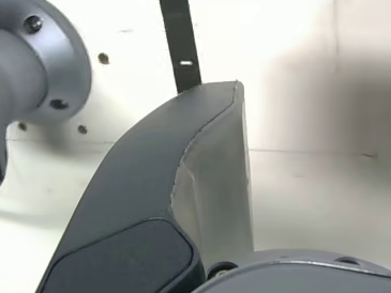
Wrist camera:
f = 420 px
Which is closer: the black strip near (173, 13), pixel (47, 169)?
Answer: That would be the black strip near (173, 13).
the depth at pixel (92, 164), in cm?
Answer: About 37 cm from the camera.
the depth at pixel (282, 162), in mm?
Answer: 304 mm or so.
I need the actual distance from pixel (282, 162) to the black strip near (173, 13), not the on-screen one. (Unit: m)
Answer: My estimate is 0.13 m.
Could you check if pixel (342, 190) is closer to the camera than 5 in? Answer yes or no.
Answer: No.
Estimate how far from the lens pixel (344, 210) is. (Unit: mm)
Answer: About 310 mm.
